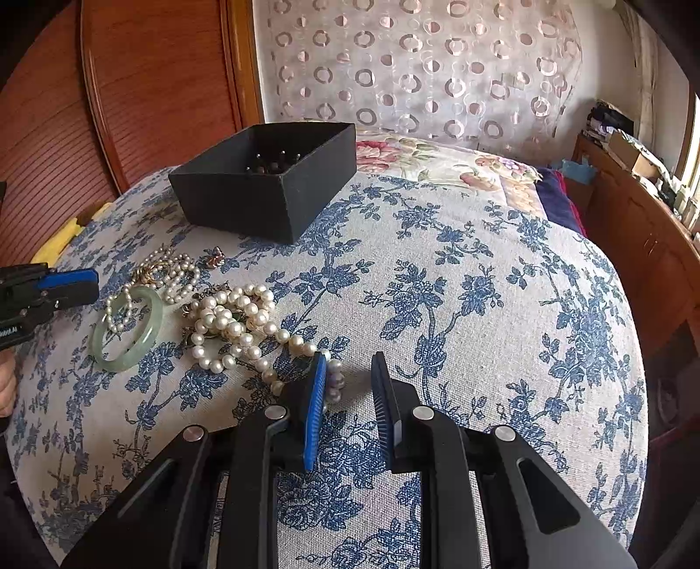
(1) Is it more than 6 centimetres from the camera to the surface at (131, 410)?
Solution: yes
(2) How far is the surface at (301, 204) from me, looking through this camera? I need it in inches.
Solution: Roughly 7.1 inches.
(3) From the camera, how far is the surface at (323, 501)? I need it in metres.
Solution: Approximately 0.088 metres.
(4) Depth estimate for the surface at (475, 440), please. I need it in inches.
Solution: Somewhere near 2.7 inches.
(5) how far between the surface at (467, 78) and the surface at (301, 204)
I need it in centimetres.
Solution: My estimate is 191.6 centimetres.
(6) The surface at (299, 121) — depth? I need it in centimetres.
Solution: About 186.0 centimetres.
